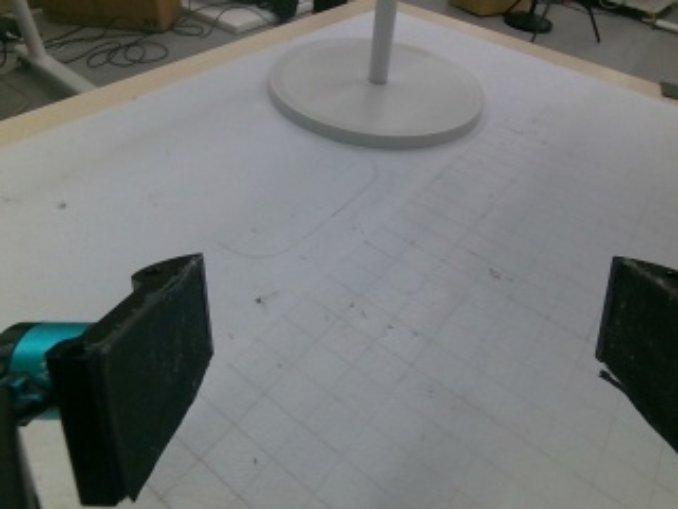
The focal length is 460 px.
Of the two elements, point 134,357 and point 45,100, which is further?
point 45,100

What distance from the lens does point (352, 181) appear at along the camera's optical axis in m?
0.34

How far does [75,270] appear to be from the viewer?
26.6 cm

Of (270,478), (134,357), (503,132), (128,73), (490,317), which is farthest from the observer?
(128,73)

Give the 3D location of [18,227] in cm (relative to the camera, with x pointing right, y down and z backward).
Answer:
(-19.7, -1.6, -28.7)

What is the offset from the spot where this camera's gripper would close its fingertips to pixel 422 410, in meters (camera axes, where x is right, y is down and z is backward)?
(0.025, 0.069, -0.107)

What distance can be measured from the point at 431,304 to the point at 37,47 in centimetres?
185.3

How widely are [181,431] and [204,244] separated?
0.12 meters

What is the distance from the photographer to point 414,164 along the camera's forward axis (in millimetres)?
366

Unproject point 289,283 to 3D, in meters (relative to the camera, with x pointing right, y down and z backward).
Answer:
(-0.029, 0.017, -0.270)

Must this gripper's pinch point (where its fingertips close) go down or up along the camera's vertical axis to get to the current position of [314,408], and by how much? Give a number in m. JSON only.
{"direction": "down", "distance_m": 0.066}

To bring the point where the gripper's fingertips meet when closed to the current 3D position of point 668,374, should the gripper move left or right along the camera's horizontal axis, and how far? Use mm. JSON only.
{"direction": "right", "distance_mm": 40}

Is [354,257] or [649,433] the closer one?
[649,433]

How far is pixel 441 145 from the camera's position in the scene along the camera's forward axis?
390 millimetres

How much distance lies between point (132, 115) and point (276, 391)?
0.931 feet

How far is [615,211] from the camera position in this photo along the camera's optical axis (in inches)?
13.47

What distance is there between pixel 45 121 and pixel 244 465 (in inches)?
13.46

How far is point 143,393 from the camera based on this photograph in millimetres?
72

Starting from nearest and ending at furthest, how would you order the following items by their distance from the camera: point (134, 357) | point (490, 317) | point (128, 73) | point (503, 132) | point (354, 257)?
point (134, 357), point (490, 317), point (354, 257), point (503, 132), point (128, 73)

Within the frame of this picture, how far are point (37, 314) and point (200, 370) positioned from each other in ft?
0.65

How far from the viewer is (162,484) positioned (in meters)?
0.19

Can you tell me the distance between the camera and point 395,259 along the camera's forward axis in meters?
0.29

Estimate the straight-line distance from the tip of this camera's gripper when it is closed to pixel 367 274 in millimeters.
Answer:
167

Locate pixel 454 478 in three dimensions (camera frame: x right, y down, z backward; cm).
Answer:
(5.0, 9.7, -19.7)

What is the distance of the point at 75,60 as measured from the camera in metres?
1.77

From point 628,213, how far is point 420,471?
267 millimetres

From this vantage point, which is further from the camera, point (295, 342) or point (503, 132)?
point (503, 132)
